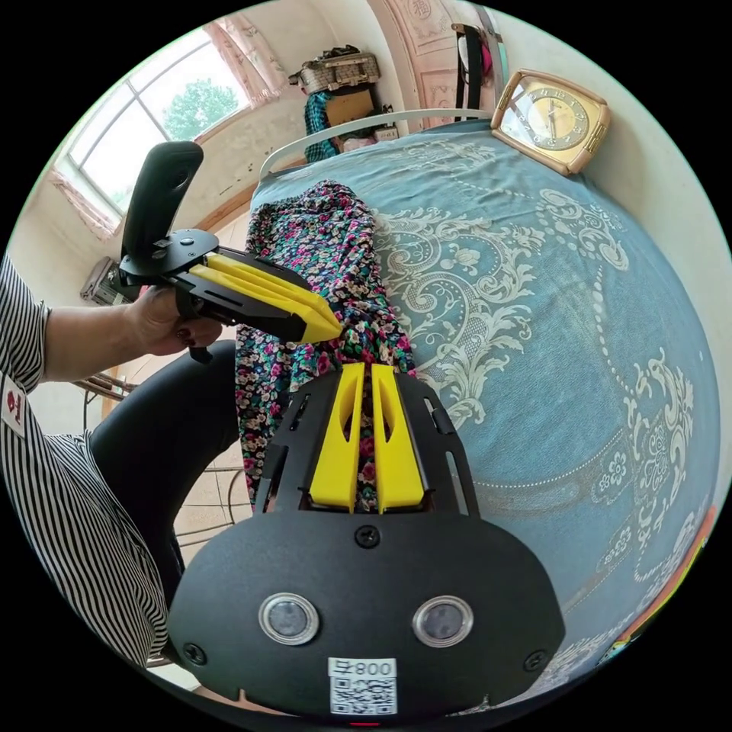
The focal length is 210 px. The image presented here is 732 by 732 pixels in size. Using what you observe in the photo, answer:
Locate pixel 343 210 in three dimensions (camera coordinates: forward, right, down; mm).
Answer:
(369, -51, -338)

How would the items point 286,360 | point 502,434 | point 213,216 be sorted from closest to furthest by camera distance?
point 502,434, point 286,360, point 213,216

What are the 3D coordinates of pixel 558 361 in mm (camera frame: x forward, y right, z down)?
(225, 261, -16)

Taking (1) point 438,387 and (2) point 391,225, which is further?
(2) point 391,225

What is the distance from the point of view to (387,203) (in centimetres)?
39.9

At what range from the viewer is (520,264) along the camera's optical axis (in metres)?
0.282

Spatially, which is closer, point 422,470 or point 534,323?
point 422,470

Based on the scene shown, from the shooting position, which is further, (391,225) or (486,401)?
(391,225)

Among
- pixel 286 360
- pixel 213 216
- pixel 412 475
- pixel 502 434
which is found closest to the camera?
pixel 412 475

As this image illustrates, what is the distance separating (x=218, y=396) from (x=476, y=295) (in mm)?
441

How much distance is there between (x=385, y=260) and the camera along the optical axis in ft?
1.126

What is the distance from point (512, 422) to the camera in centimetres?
22.2

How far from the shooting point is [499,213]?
325 mm

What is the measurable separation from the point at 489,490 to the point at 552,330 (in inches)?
9.35

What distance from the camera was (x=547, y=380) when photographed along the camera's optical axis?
223mm

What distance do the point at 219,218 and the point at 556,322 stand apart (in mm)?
4069

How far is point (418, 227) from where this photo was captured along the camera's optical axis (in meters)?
0.353

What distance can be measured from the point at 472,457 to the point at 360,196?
598 mm

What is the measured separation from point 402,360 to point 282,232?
15.84 inches

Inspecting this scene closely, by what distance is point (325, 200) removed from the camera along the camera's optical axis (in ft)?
1.205

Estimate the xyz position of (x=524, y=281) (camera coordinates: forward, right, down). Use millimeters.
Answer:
(271, 250, -146)

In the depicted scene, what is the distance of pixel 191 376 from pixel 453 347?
410 mm

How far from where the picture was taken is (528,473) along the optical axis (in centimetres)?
19.7
